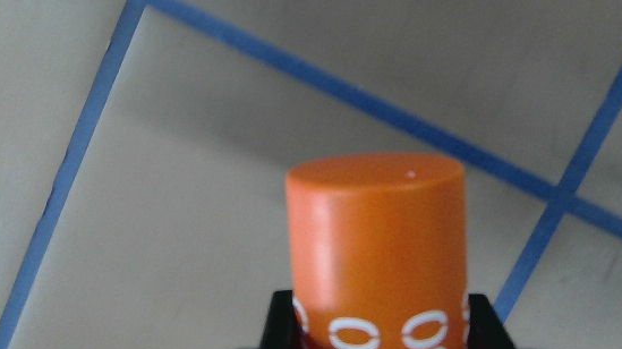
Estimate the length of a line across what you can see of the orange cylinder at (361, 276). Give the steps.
True size ~ 4.6 cm
Endpoints: (293, 278), (466, 275)
Apparent size = sqrt((466 - 293)**2 + (278 - 275)**2) = 173 px
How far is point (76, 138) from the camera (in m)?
0.277
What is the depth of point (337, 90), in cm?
26.7
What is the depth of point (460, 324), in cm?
13.8
